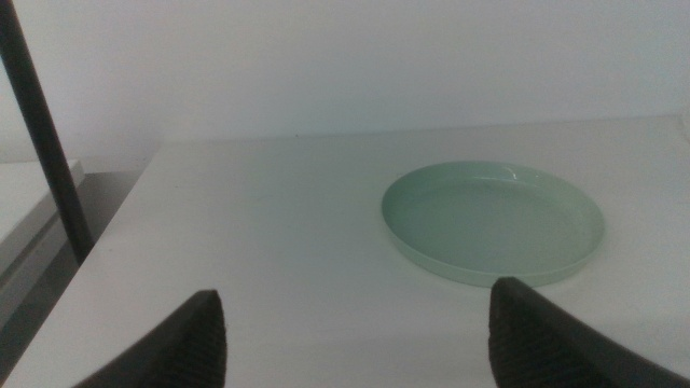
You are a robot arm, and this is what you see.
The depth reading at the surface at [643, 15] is 57 centimetres.
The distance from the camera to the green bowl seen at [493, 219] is 44 centimetres.
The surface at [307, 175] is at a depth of 54 centimetres.
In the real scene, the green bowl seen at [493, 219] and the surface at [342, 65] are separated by 27 centimetres, point to point.
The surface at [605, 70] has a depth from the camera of 60 centimetres.
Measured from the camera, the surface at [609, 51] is 59 centimetres away.
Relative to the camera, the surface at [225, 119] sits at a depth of 62 centimetres.
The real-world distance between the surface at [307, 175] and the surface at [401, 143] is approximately 13 centimetres.
